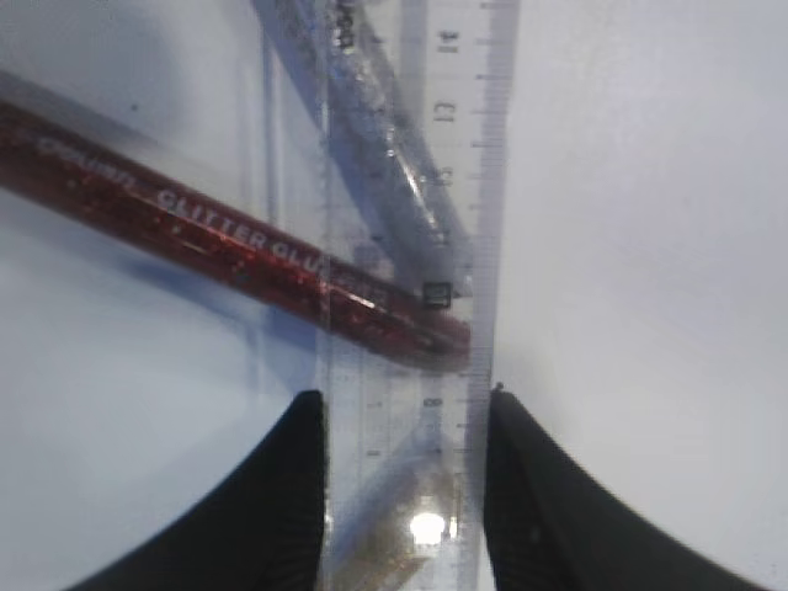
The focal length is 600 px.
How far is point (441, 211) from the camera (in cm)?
10.7
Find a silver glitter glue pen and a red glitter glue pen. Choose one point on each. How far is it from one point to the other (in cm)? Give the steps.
Silver glitter glue pen: at (371, 117), depth ~ 10.3 cm
Red glitter glue pen: at (234, 246), depth ~ 11.0 cm
Difference across the image ~ 3.3 cm
Depth difference = 11.0 - 10.3 = 0.7 cm
Straight-line distance = sqrt(difference across the image**2 + depth difference**2) = sqrt(3.3**2 + 0.7**2) = 3.4 cm
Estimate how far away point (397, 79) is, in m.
0.102
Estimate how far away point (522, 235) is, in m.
0.126
